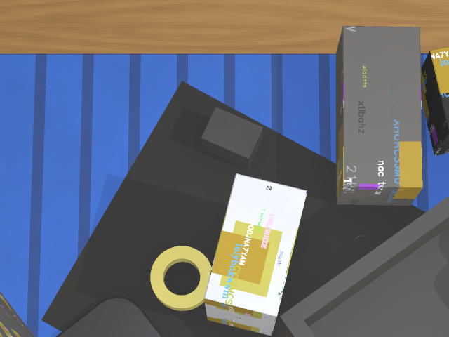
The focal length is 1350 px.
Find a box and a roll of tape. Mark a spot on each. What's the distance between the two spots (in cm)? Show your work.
Box: at (254, 254), depth ≈ 103.2 cm
Roll of tape: at (170, 260), depth ≈ 116.5 cm
Gap across the image ≈ 7.1 cm
Depth gap = 116.5 - 103.2 = 13.3 cm
Straight-line distance = √(gap across the image² + depth gap²) = √(7.1² + 13.3²) = 15.1 cm
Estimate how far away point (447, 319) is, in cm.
116.8
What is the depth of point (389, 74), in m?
1.14
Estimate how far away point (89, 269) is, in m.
1.18
